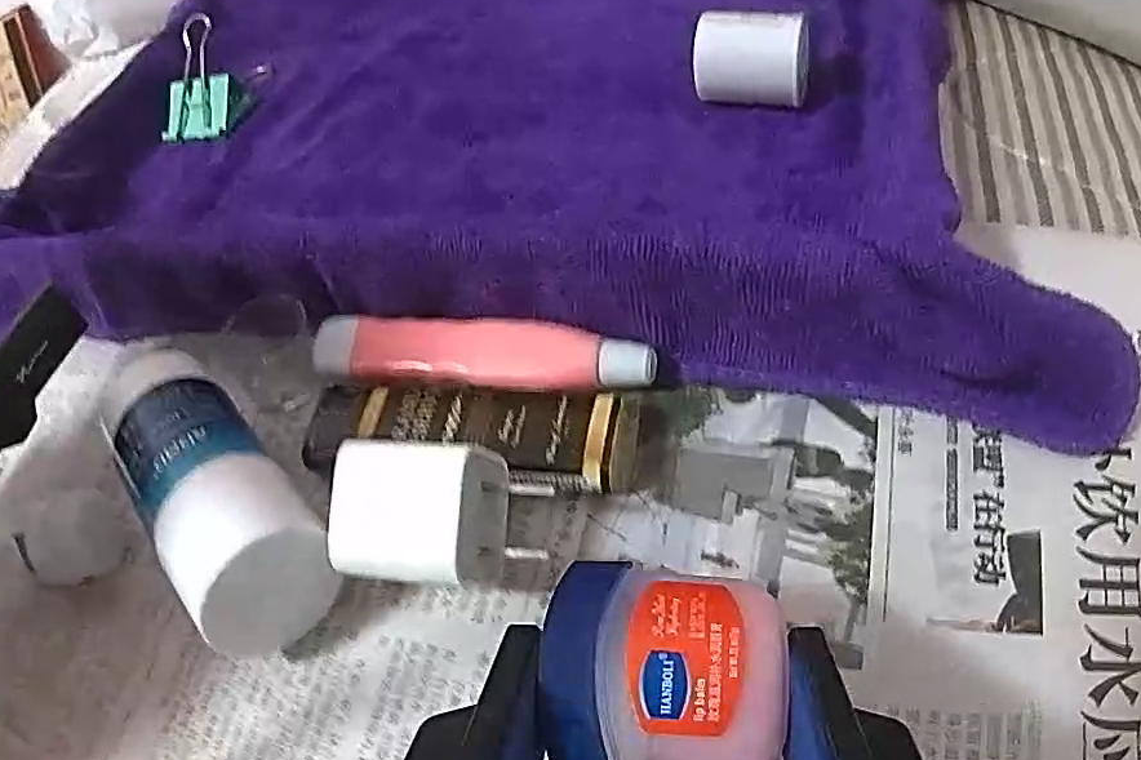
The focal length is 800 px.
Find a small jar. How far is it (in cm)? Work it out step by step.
Position in the image: (660, 666)
Endpoints: (540, 678), (786, 678)
Size in the image = 786 - 540 = 246 px
True size ≈ 3.4 cm
Distance = focal length * true size / size in the image = 800 * 3.4 / 246 = 11.1 cm
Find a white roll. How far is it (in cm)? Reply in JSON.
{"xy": [746, 54], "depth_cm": 21.2}
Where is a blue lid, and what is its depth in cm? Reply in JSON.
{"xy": [567, 701], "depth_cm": 10.3}
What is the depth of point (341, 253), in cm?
17.5
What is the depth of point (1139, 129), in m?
0.223
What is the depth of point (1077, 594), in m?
0.144
